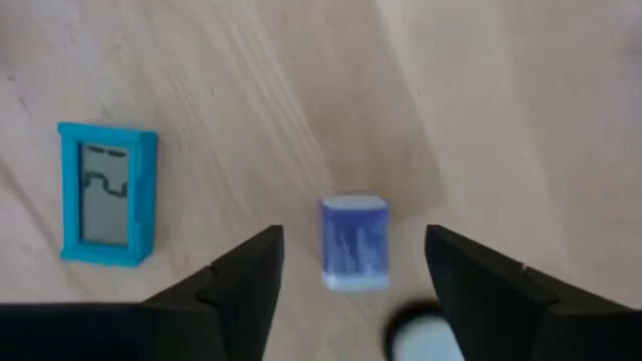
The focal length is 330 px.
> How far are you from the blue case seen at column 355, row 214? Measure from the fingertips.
22 mm
